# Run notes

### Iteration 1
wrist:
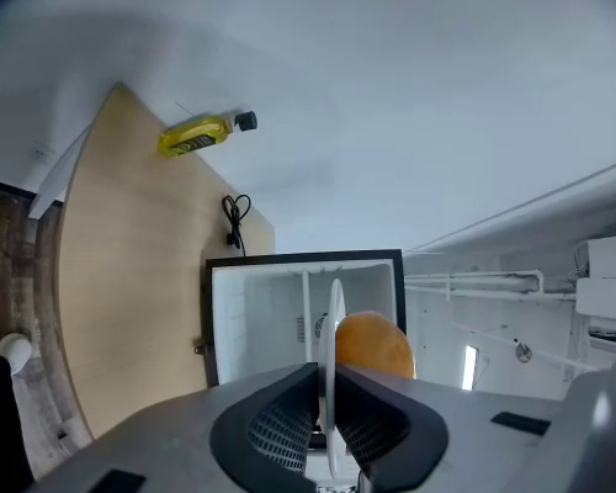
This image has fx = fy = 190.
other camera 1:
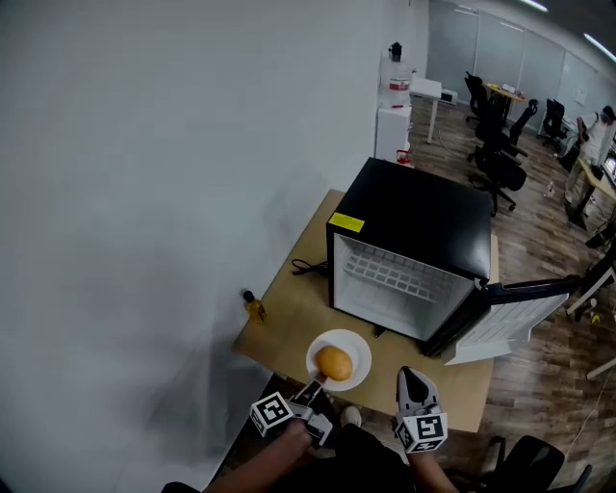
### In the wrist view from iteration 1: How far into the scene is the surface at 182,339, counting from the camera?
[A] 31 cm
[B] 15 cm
[A] 31 cm


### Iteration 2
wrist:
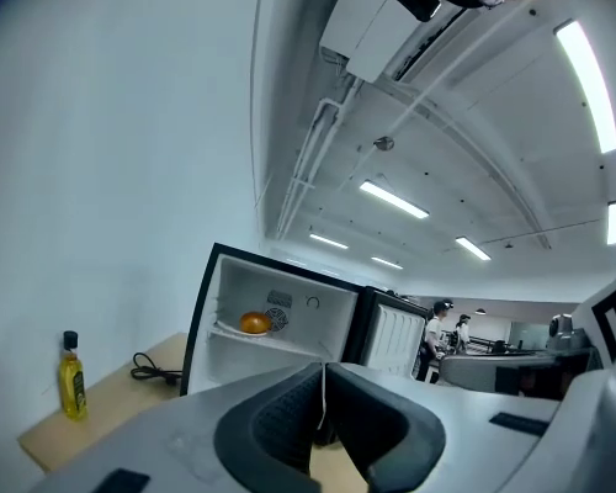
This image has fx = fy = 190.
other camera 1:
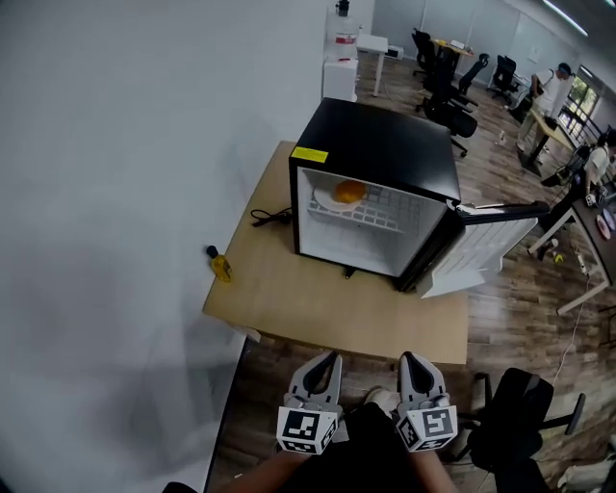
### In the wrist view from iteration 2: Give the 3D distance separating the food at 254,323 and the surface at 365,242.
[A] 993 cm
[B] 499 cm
[B] 499 cm

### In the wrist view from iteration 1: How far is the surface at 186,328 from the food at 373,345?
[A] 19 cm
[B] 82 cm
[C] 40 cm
[C] 40 cm

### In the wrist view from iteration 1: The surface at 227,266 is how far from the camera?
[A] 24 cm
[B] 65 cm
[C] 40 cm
[C] 40 cm

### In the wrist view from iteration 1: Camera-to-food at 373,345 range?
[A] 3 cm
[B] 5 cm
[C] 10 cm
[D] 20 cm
[C] 10 cm

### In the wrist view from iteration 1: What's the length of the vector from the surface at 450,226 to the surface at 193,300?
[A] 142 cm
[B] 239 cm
[A] 142 cm

